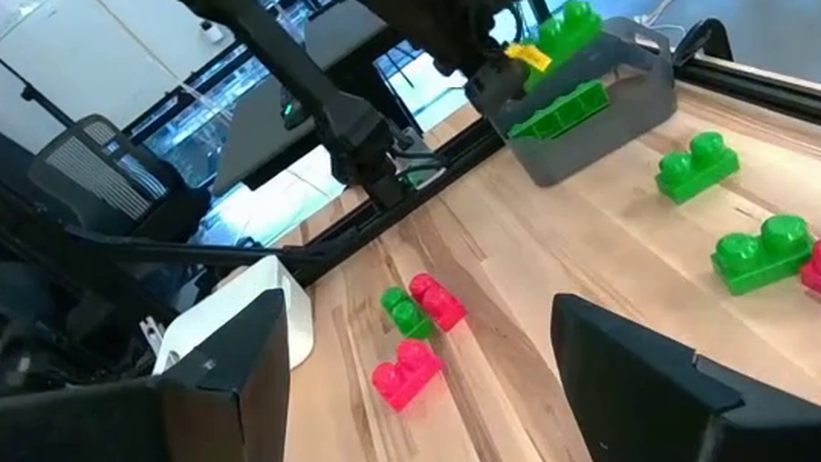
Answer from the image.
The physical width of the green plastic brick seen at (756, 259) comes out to 3.5 cm.
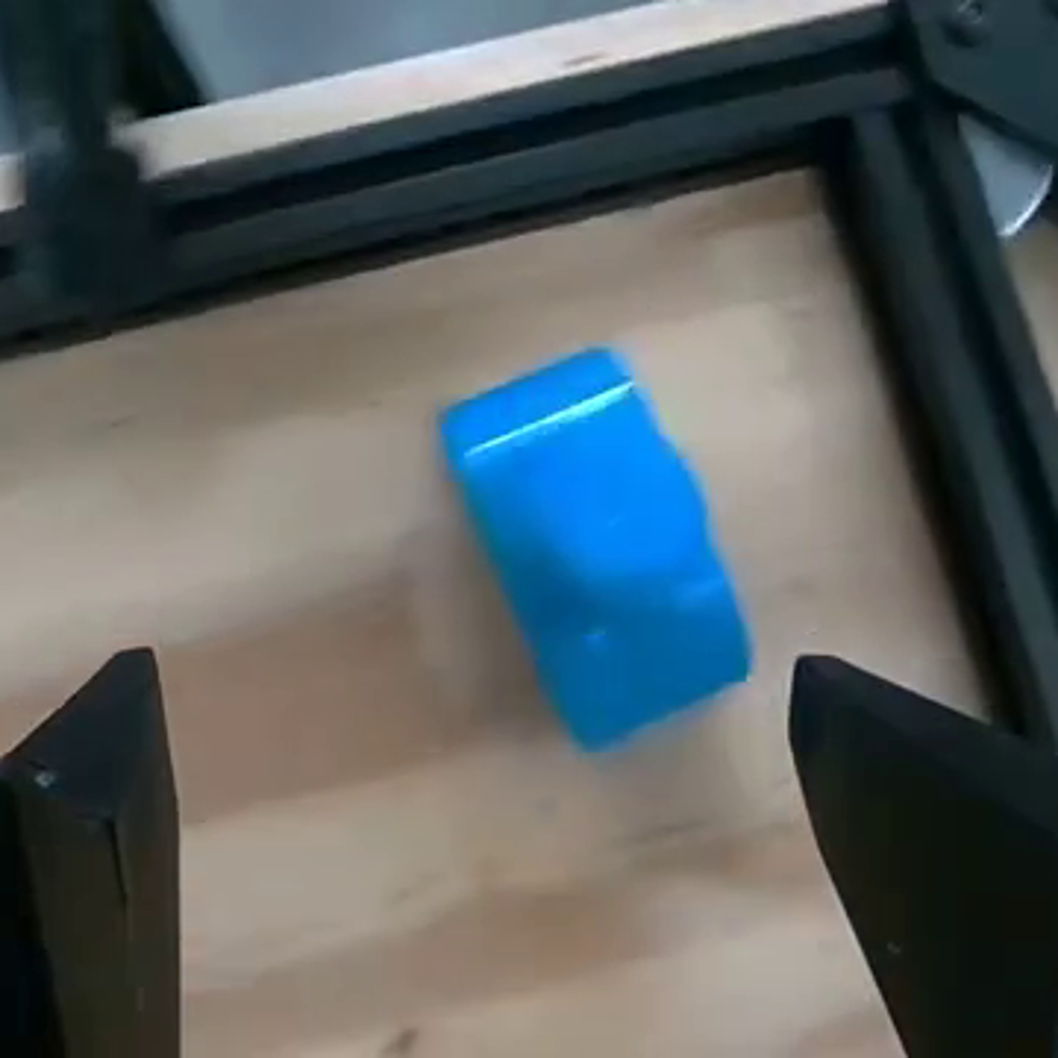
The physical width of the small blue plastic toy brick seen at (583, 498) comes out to 3.2 cm.
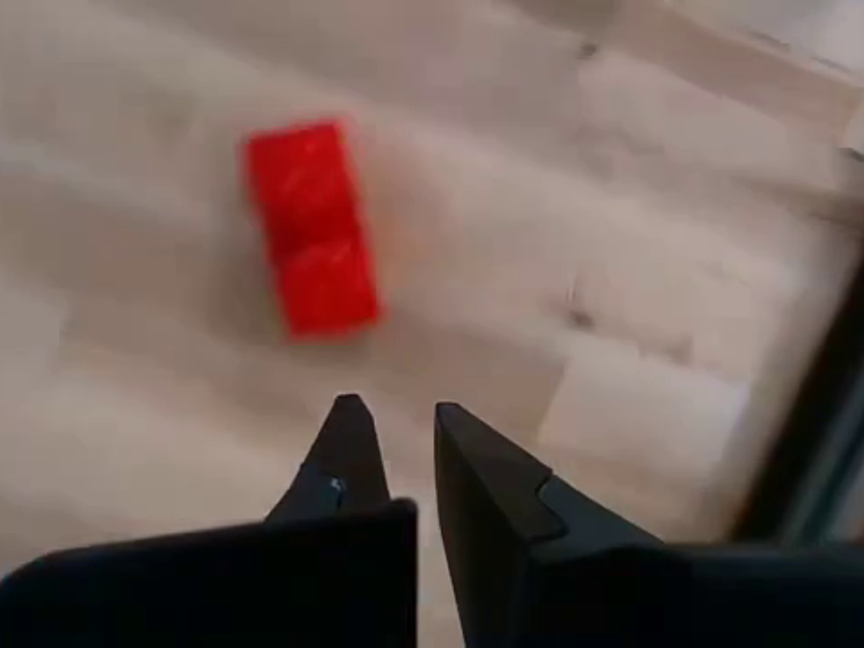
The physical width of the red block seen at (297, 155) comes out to 2.7 cm.
